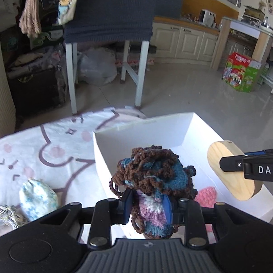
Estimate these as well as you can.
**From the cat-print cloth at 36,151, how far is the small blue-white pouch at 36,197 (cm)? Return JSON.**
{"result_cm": 17}

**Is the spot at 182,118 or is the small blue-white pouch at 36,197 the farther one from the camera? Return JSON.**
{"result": "spot at 182,118"}

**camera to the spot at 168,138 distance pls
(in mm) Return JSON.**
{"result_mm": 438}

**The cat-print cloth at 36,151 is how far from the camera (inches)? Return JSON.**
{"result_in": 16}

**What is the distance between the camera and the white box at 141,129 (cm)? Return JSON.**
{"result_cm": 37}

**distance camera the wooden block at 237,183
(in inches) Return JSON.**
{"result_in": 7}

